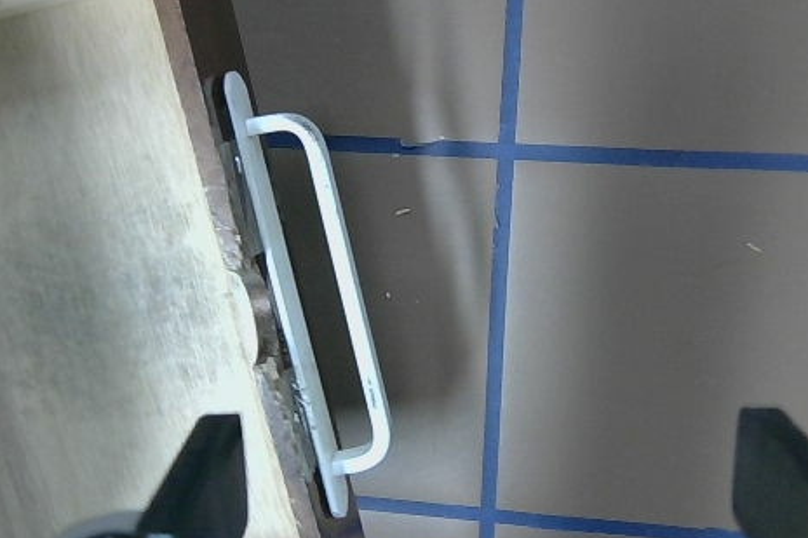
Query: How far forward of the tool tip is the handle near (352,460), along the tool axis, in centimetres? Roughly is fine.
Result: about 19 cm
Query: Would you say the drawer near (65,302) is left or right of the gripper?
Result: left
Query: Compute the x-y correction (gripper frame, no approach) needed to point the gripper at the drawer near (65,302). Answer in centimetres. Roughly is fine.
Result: left by 20 cm, down by 5 cm
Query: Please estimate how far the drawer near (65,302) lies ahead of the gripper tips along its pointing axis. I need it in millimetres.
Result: about 230 mm
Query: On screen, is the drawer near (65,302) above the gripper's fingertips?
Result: yes
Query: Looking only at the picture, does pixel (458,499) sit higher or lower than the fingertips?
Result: lower
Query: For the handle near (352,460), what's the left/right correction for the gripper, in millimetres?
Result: left by 50 mm
